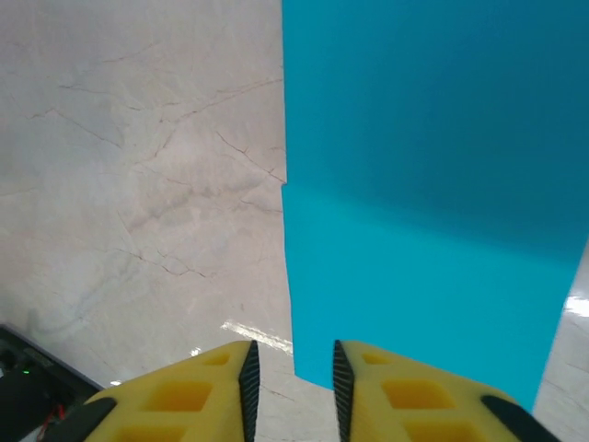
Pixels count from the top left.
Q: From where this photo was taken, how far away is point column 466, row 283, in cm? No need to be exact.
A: 13
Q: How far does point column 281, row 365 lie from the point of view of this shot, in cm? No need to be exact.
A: 19
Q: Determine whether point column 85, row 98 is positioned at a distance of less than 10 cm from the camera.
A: no
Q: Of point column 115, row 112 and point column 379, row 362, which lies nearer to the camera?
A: point column 379, row 362
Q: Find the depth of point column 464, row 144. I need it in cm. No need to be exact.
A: 11
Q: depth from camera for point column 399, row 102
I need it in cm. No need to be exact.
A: 12
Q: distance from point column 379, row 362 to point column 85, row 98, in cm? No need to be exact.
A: 20
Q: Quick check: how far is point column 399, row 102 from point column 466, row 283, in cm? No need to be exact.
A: 7
